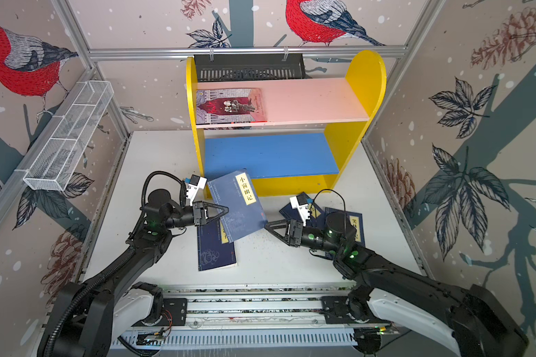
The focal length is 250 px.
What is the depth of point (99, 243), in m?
0.90
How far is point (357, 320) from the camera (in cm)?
71.5
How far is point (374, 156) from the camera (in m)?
1.19
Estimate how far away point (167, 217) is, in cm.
66.0
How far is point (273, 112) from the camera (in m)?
0.72
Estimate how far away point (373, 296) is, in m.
0.63
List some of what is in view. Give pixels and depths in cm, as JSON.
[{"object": "red illustrated book", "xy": [213, 106], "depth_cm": 71.7}, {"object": "white wire mesh basket", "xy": [79, 116], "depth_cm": 85.4}]
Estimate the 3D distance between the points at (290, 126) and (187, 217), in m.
0.77
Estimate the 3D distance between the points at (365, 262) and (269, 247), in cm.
33.7
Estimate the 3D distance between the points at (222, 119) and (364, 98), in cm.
44.2
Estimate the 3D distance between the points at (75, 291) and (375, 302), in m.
0.66
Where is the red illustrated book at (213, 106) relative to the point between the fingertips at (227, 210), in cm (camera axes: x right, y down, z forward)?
-3.9, -30.1, -1.6
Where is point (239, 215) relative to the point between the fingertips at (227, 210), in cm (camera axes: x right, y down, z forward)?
3.3, 1.4, -0.2
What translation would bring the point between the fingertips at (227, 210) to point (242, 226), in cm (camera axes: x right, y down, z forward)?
4.3, 4.3, -1.1
